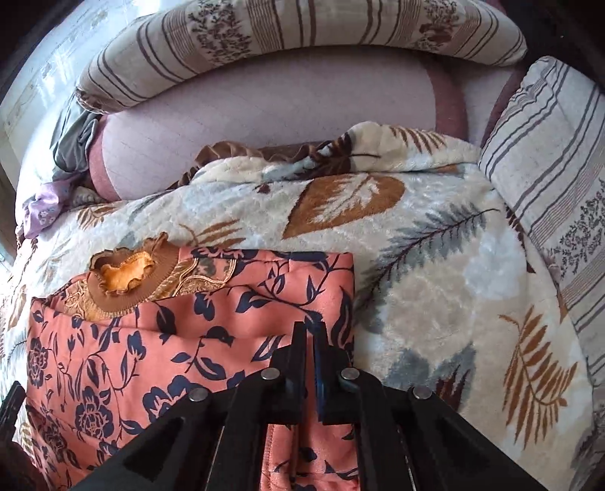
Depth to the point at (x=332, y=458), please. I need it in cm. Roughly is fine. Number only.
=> 11
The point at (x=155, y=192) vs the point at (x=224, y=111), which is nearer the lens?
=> point at (x=224, y=111)
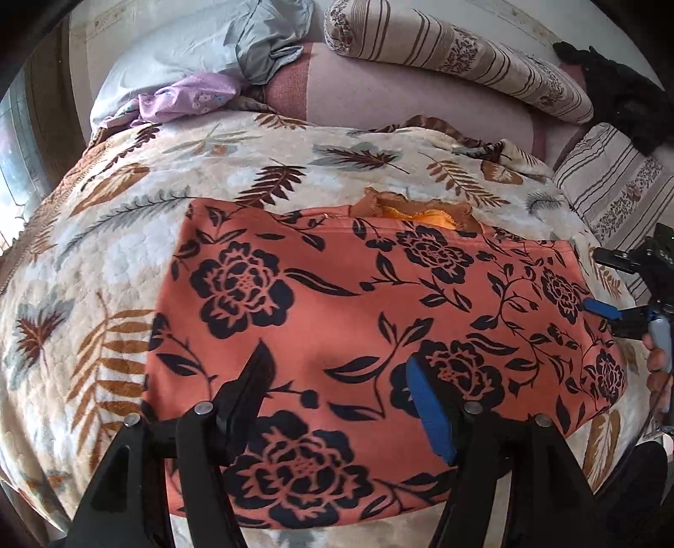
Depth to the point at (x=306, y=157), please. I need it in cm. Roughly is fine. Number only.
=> 36
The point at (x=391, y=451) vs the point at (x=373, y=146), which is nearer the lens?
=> point at (x=391, y=451)
